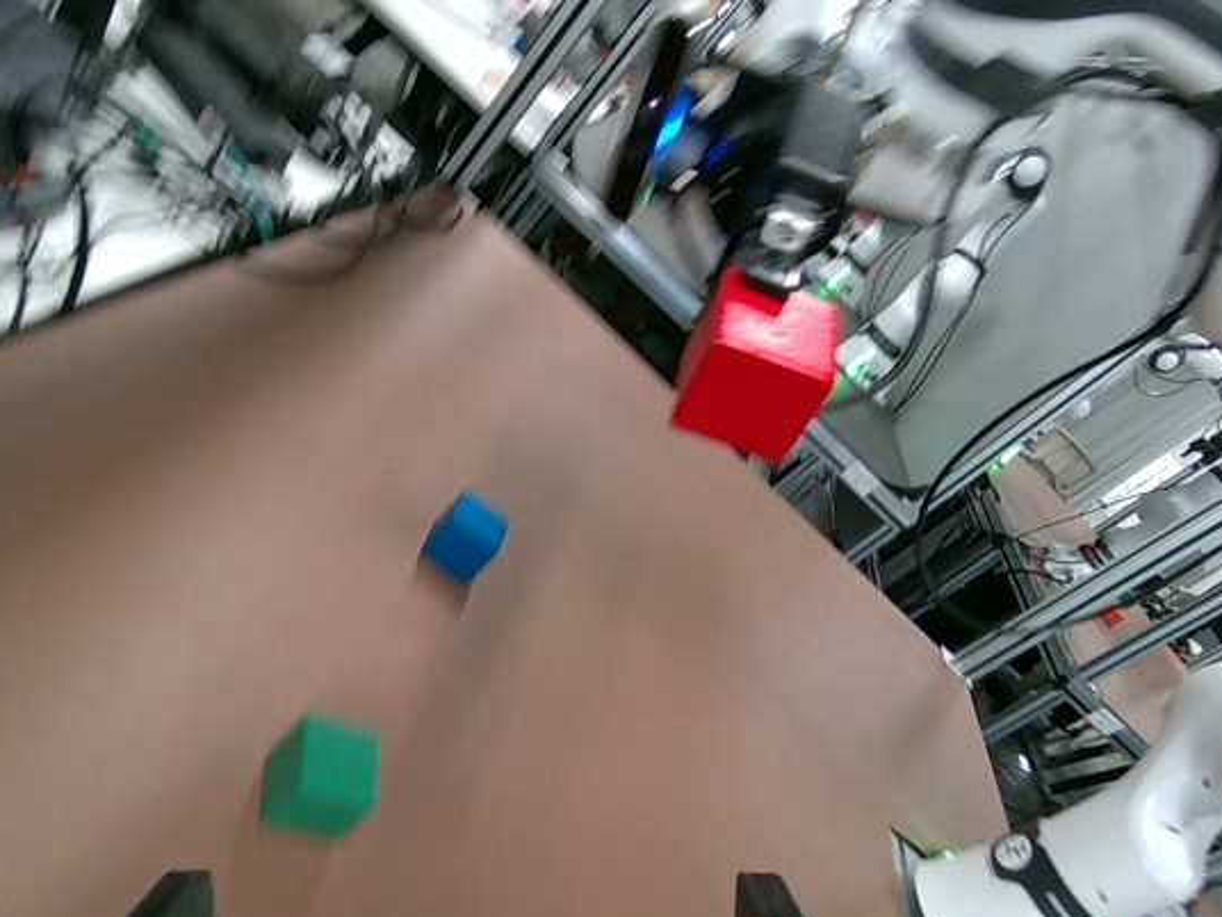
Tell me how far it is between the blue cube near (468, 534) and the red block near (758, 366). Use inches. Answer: 17.3in
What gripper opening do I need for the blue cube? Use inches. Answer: I'd estimate 2.7in.
